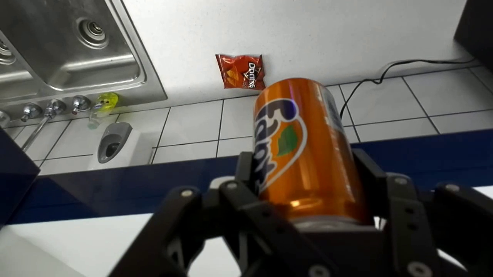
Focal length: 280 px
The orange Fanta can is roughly 52 millimetres across.
